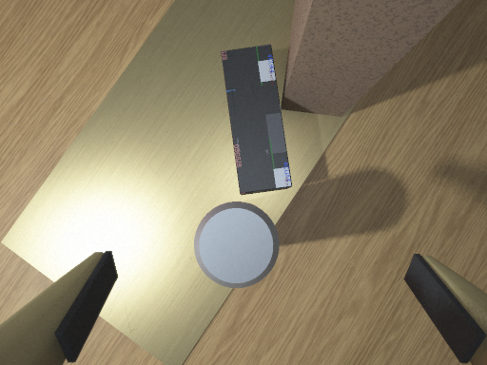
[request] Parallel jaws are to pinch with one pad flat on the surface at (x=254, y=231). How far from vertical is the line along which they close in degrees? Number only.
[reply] 0
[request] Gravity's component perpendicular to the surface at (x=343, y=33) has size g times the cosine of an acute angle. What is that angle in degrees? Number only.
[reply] 90
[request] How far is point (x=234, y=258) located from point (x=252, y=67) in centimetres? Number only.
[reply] 18.6
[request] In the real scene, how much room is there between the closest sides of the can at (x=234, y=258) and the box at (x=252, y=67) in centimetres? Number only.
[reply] 0.8
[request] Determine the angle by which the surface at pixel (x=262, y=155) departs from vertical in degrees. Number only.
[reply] 90
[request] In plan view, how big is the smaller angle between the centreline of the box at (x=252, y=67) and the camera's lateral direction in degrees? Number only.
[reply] 82
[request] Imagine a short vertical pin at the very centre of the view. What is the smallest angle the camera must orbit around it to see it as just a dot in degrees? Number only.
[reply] 5
